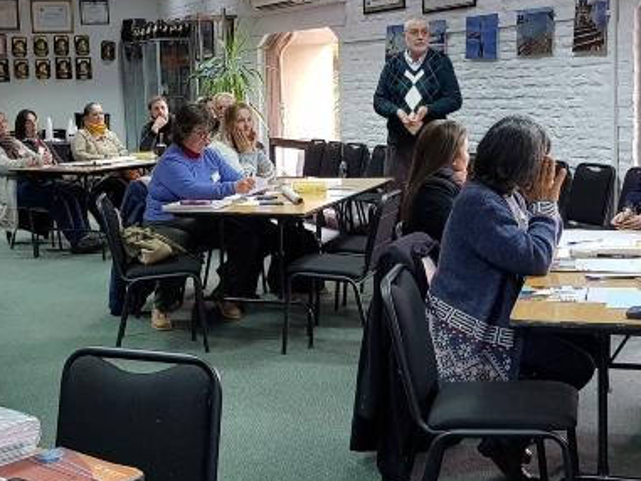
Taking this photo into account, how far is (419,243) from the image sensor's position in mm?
4021

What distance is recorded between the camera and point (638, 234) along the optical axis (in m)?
4.67

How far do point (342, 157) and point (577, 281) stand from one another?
5.45m

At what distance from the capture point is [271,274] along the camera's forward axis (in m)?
7.02

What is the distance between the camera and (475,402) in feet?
10.7

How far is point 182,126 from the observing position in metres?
6.23

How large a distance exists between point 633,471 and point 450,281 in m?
0.96

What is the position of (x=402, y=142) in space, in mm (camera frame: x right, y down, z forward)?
(570, -684, 7725)

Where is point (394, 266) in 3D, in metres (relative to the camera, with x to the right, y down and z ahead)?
(0.23, 0.08, 3.48)

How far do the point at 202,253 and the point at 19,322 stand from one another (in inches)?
53.4

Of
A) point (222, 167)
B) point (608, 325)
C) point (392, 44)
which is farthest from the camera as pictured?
point (392, 44)

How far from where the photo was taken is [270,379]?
5.28 m

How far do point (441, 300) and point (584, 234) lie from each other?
47.9 inches

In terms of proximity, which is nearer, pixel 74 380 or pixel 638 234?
pixel 74 380

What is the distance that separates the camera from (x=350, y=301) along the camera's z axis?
696 cm

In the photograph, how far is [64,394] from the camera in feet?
7.96

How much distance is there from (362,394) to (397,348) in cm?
80

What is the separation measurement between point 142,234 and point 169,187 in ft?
1.58

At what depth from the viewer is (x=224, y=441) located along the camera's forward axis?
4397 millimetres

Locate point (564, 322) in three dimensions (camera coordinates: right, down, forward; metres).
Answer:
(0.66, 0.22, 3.05)

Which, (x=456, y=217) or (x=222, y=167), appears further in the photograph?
(x=222, y=167)

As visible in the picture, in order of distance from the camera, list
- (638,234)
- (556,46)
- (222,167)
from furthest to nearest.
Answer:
(556,46) → (222,167) → (638,234)

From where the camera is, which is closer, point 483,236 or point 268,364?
point 483,236
